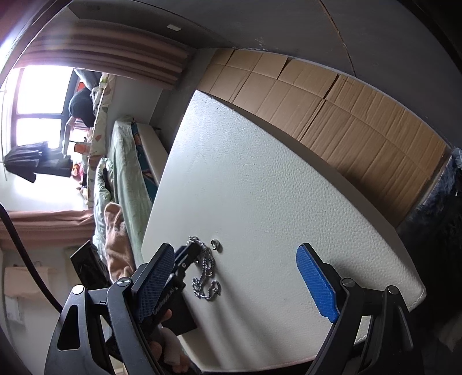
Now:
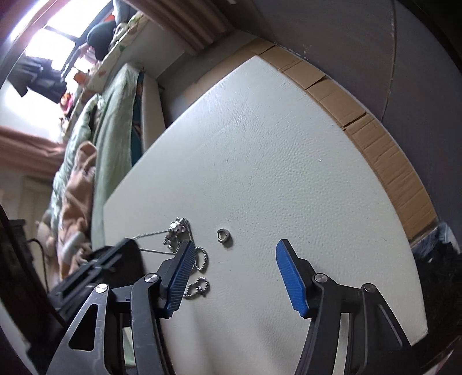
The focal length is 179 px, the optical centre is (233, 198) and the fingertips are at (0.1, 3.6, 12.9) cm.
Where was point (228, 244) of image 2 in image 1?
[220, 251]
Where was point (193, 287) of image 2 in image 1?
[211, 289]
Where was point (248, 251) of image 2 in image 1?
[243, 253]
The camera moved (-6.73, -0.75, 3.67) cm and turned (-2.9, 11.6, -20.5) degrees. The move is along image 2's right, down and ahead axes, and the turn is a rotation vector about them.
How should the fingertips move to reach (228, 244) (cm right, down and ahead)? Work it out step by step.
Match in image 1: (220, 251)
Lens distortion: small
Corrected for the turn = (220, 251) rotated by (2.9, -11.6, 20.5) degrees = (167, 229)
Shift in x = 167 - 228 = -61 px
Pixels from centre = 167 - 233 = -66 px
Depth = (focal length · move right - pixels from centre · move ahead) / shift = (179 · (-6.73) - (-66) · 3.67) / (-61) = (-1204.67 - (-242.22)) / (-61) = -962.45 / (-61) = 15.8 cm
Right of the camera = (x - centre x) · depth / focal length = (228 - 233) · 15.8 / 179 = -0.4 cm
Down from the camera = (y - centre y) · depth / focal length = (244 - 198) · 15.8 / 179 = 4.1 cm
From the fingertips = (right, down, depth) - fingertips = (-0.4, 4.1, 15.8) - (0.1, 3.6, 12.9) = (-0.5, 0.5, 2.9) cm
Between the fingers? no
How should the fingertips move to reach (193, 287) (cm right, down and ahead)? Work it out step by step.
Match in image 1: (211, 289)
Lens distortion: significant, but it mostly cancels in the depth
Corrected for the turn = (211, 289) rotated by (2.9, -11.6, 20.5) degrees = (144, 263)
Shift in x = 144 - 193 = -49 px
Pixels from centre = 144 - 233 = -89 px
Depth = (focal length · move right - pixels from centre · move ahead) / shift = (179 · (-6.73) - (-89) · 3.67) / (-49) = (-1204.67 - (-326.63)) / (-49) = -878.04 / (-49) = 17.9 cm
Right of the camera ≈ -4.5 cm
Down from the camera ≈ 10.0 cm
From the fingertips = (right, down, depth) - fingertips = (-4.5, 10.0, 17.9) - (0.1, 3.6, 12.9) = (-4.6, 6.4, 5.0) cm
Between the fingers? no
